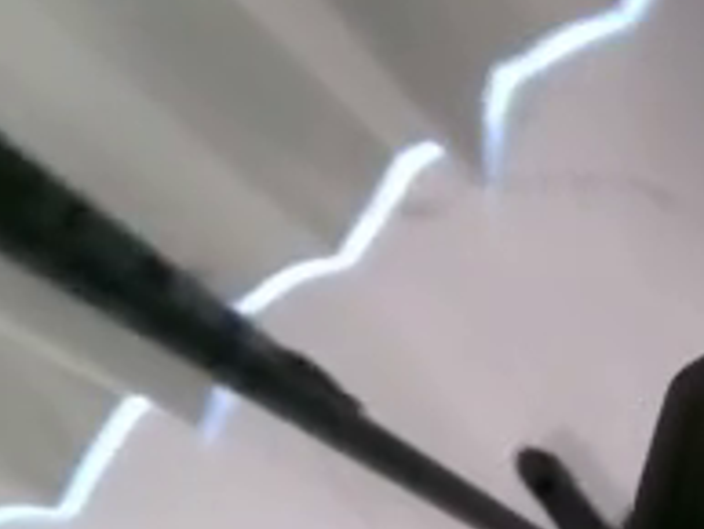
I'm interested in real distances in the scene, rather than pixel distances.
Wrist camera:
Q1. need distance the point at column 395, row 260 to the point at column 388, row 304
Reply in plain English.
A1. The estimated distance from the point at column 388, row 304 to the point at column 395, row 260 is 0.06 m.

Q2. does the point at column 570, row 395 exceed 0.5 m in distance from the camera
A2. yes

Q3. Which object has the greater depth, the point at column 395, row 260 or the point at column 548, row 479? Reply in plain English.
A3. From the camera's viewpoint, the farther of the point at column 395, row 260 and the point at column 548, row 479 is the point at column 395, row 260.

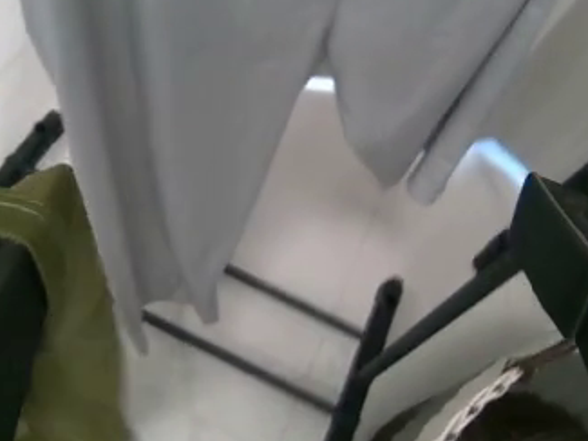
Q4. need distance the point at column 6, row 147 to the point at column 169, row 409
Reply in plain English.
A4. The estimated distance from the point at column 169, row 409 to the point at column 6, row 147 is 0.59 m.

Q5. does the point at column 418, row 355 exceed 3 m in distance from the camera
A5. no

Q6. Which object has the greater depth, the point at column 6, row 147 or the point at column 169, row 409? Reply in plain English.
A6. From the camera's viewpoint, the farther of the point at column 6, row 147 and the point at column 169, row 409 is the point at column 6, row 147.

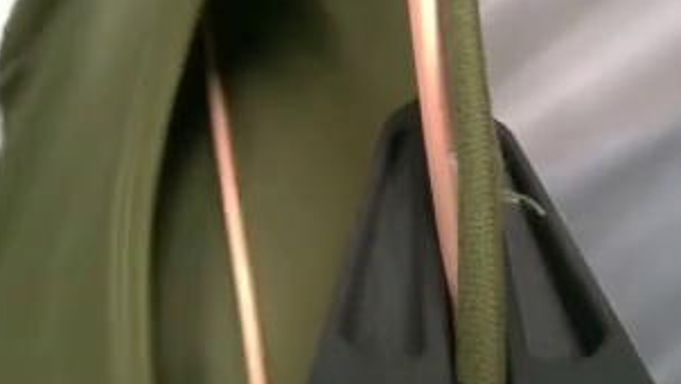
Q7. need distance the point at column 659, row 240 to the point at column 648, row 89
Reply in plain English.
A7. The estimated distance from the point at column 648, row 89 to the point at column 659, row 240 is 0.79 m.

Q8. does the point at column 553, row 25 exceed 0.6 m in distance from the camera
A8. yes

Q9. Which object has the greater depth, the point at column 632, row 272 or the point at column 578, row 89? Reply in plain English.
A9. From the camera's viewpoint, the farther of the point at column 632, row 272 and the point at column 578, row 89 is the point at column 578, row 89.

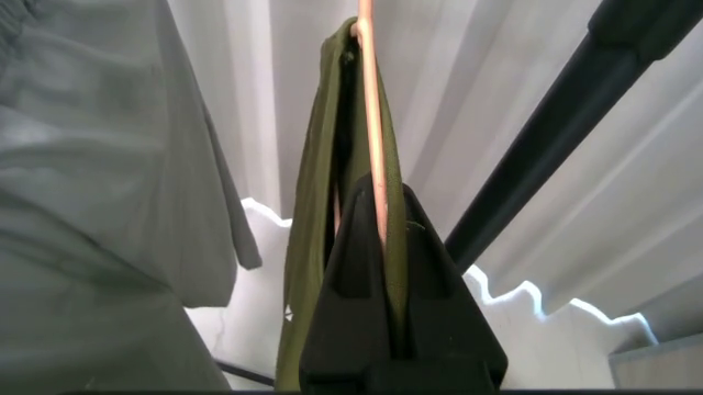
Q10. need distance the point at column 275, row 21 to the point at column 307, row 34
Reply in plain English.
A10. The estimated distance from the point at column 307, row 34 to the point at column 275, row 21 is 0.07 m.

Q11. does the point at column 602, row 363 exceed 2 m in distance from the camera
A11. no

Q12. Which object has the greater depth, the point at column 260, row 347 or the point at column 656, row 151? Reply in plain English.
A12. From the camera's viewpoint, the farther of the point at column 260, row 347 and the point at column 656, row 151 is the point at column 260, row 347.

